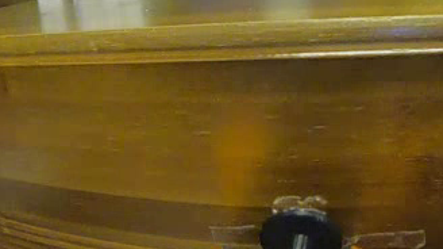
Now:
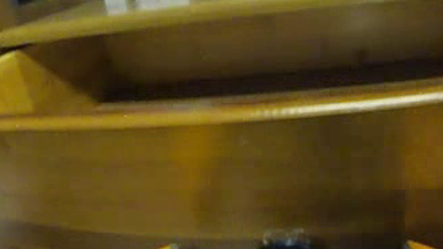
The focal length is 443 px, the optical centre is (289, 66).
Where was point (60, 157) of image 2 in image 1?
moved
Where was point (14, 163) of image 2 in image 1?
moved
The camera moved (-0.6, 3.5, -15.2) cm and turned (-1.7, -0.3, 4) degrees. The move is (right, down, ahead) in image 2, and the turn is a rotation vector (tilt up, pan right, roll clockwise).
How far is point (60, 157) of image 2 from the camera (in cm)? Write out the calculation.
Same point in image 1: it moved, so can't triangulate
Estimated depth ≈ 14.7 cm
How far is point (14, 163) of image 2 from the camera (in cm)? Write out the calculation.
Same point in image 1: it moved, so can't triangulate
Estimated depth ≈ 15.2 cm
